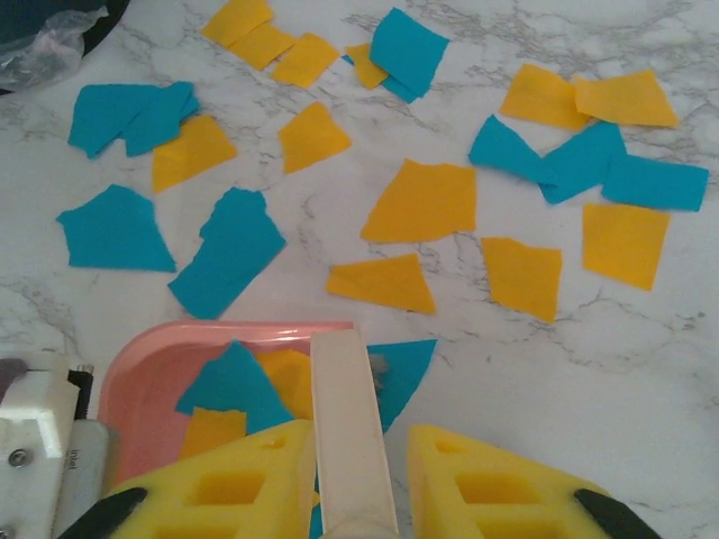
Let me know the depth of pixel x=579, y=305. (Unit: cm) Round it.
about 26 cm
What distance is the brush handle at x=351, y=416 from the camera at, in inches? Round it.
about 4 in
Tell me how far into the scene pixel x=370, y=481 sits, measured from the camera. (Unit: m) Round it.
about 0.08 m
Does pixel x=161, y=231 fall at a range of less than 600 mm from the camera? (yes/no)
yes
